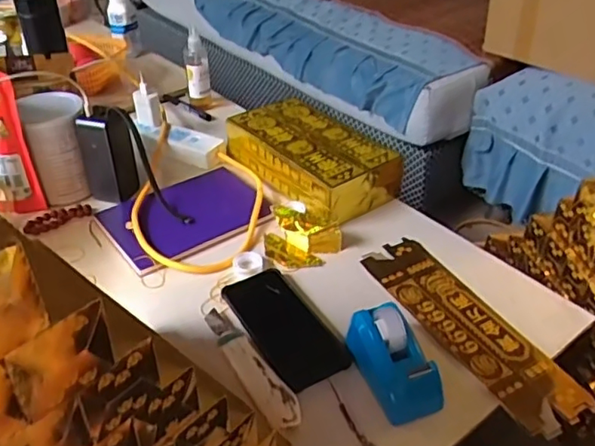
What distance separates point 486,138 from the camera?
1.49 meters

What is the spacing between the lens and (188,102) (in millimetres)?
1100

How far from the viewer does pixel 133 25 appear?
4.098 ft

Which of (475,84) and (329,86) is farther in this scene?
(329,86)

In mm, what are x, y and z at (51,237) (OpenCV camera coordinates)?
(-331, 20, 777)

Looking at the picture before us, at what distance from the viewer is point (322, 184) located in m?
0.77

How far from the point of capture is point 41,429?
9.68 inches

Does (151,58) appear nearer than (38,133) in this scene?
No

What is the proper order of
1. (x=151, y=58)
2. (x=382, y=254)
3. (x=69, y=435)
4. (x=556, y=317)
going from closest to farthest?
(x=69, y=435), (x=556, y=317), (x=382, y=254), (x=151, y=58)

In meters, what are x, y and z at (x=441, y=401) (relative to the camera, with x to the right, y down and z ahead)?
(0.135, 0.168, 0.551)

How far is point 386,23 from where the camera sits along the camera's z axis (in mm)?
1649

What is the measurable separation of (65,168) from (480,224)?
50.31 inches

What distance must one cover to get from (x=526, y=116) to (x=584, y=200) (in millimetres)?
742

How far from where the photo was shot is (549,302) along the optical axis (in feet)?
2.27

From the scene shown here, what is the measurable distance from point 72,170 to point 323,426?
1.689ft

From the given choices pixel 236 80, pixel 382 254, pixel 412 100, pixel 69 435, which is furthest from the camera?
pixel 236 80

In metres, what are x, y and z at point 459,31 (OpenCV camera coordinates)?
(0.442, -0.524, 1.600)

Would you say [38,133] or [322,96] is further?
[322,96]

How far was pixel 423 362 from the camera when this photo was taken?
551 mm

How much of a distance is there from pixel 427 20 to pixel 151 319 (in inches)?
55.25

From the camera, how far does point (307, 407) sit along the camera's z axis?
1.841 feet

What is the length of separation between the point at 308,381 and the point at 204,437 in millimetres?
237

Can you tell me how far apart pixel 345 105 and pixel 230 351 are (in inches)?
43.17
